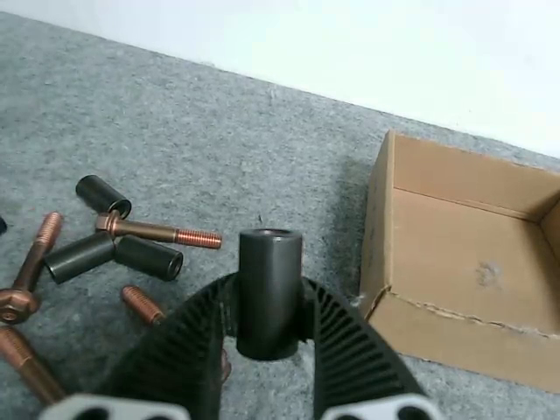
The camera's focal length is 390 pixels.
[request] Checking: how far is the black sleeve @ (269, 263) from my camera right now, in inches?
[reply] ~4.6 inches
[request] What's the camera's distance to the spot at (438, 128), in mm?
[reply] ~427 millimetres
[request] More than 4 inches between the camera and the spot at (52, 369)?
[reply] Yes
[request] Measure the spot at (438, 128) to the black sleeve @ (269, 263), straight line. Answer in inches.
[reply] ~14.5 inches
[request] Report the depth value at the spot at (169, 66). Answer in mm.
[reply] ~428 millimetres
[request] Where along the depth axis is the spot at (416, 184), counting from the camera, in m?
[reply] ~0.320 metres
